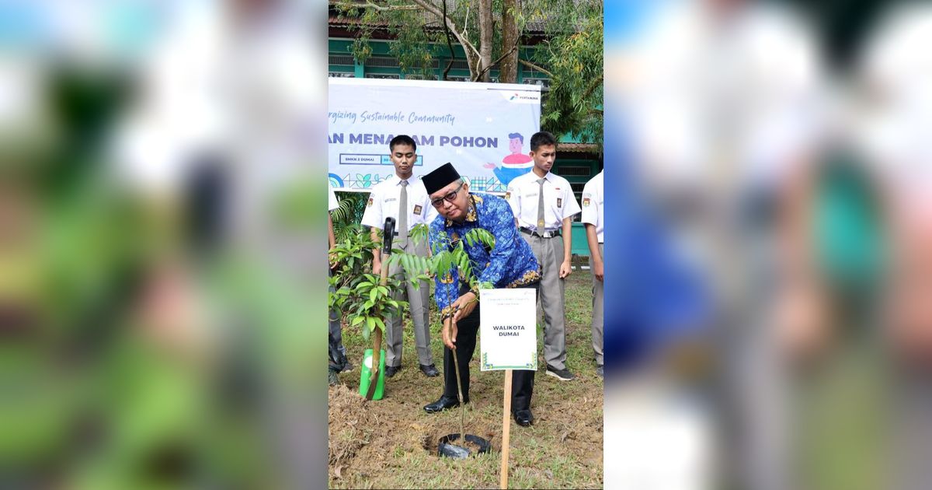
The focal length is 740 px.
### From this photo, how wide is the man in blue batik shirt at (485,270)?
56.9 cm wide.

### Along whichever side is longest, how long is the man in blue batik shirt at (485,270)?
Approximately 146.6 cm.

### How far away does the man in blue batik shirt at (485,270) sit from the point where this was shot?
Looks like 396.4 cm.

